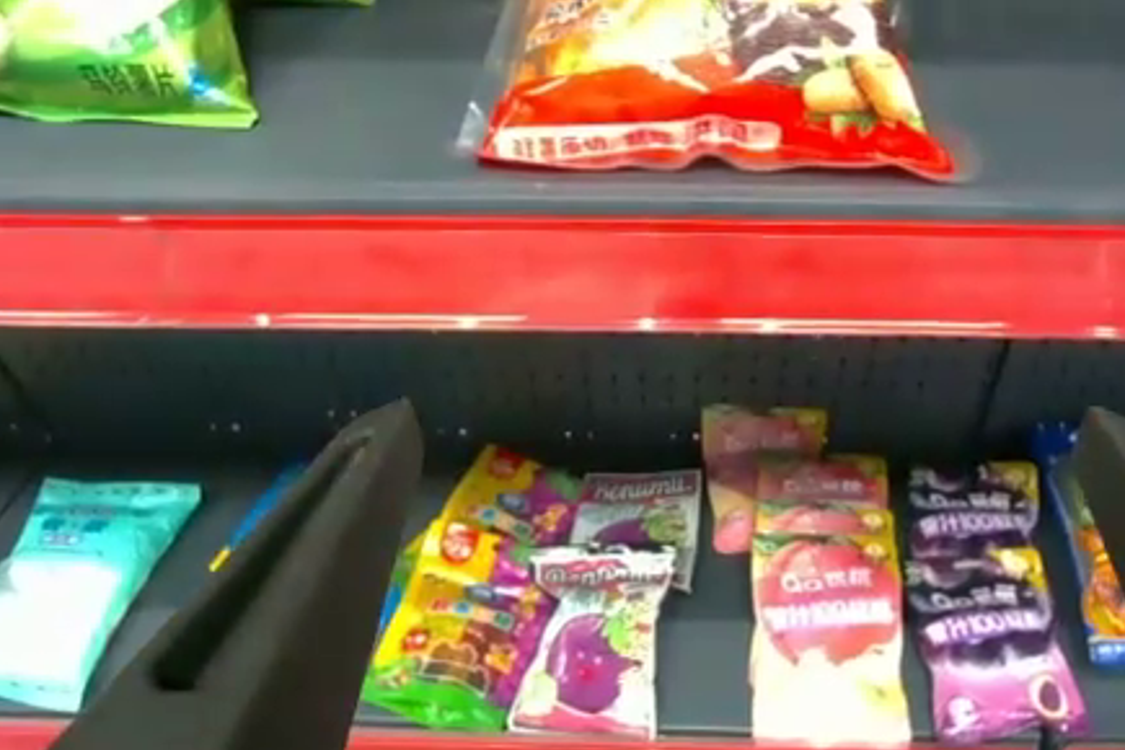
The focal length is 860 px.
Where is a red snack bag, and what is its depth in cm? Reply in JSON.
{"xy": [720, 81], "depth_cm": 30.9}
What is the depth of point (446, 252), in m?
0.306
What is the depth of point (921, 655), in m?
0.636
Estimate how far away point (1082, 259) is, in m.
0.302
